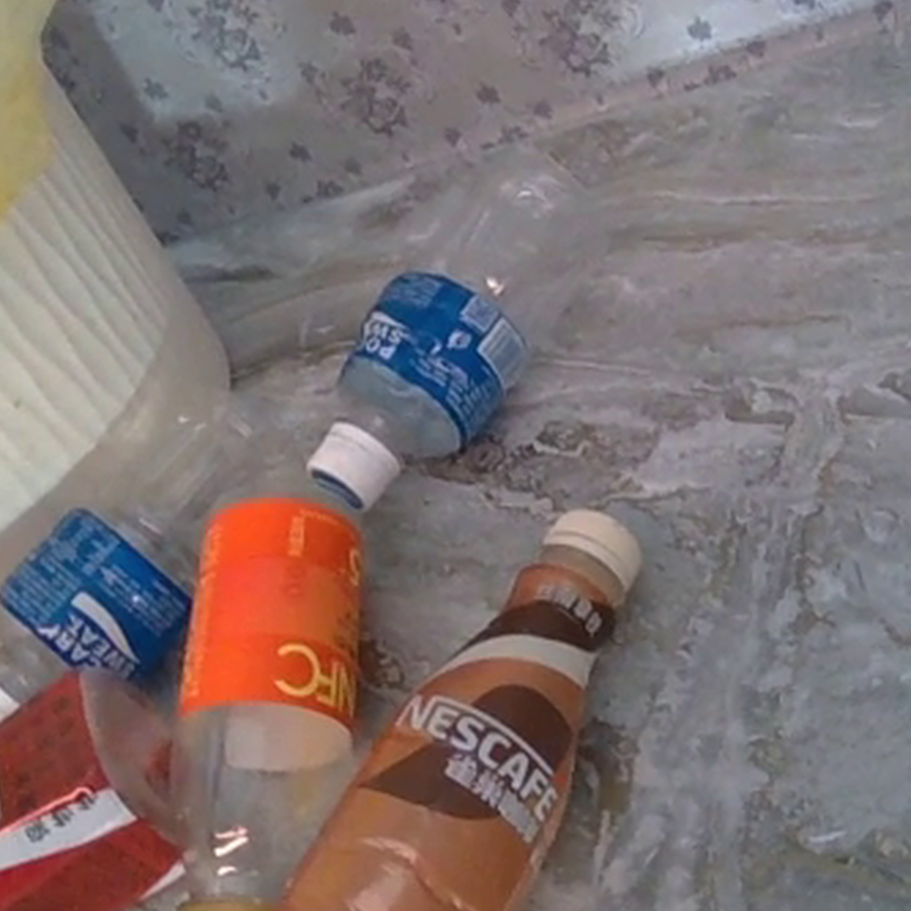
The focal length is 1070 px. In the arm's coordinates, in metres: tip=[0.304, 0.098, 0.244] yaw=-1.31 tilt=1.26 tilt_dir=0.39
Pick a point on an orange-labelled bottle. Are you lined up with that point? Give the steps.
Orange-labelled bottle: at (272, 647)
Where the gripper would land if lowered vertically: below the image
Error right in the image ≈ -0.127 m
Error up in the image ≈ 0.150 m
Image right, in the arm's axes = (cos(yaw), sin(yaw)) = (cos(-1.31), sin(-1.31)) = (0.258, -0.966)
Image up, in the arm's axes = (-sin(yaw), cos(yaw)) = (0.966, 0.258)
Move = error right × image right + error up × image up = -0.127 × (0.258, -0.966) + 0.150 × (0.966, 0.258) = (0.112, 0.161) m
Target = tip + move = (0.304, 0.098) + (0.112, 0.161) = (0.416, 0.259) m
Length of the move = √(0.112² + 0.161²) = 0.196 m
Lined up (within 0.02 m)? 0.196 ≥ 0.02, so no
